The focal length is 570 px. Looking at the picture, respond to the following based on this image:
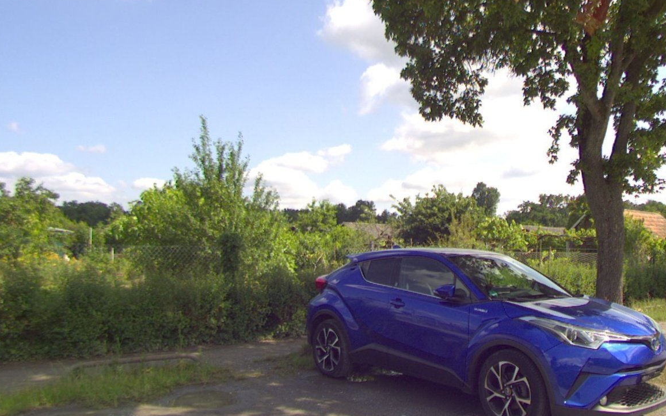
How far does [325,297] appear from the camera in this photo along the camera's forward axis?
22.8 ft

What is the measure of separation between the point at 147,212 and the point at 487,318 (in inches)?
450

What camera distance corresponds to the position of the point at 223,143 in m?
13.6

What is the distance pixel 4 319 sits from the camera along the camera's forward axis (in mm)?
7511

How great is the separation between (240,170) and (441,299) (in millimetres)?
9113

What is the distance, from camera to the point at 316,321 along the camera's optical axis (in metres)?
7.06

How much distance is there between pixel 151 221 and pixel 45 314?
711cm

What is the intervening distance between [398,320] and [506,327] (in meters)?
1.37

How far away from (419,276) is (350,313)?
1296mm

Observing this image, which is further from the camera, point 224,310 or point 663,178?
point 224,310

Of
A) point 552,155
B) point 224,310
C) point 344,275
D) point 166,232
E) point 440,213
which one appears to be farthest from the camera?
point 440,213

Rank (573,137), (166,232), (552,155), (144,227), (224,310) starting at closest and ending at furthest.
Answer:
1. (573,137)
2. (552,155)
3. (224,310)
4. (166,232)
5. (144,227)

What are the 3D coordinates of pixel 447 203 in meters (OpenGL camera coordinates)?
(5.49, 0.17, -27.03)

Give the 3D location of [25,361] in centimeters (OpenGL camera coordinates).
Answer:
(-390, -189, -754)

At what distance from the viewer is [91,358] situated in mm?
7766

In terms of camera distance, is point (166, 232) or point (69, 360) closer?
point (69, 360)

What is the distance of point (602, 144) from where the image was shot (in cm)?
750

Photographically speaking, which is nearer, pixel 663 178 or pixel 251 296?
pixel 663 178

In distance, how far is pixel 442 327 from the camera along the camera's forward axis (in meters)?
5.35

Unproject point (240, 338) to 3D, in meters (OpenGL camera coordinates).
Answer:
(-1.47, -2.01, -9.21)

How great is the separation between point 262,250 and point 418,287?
877 centimetres

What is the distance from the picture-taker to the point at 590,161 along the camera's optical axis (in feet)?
24.9

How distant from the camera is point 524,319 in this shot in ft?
15.6
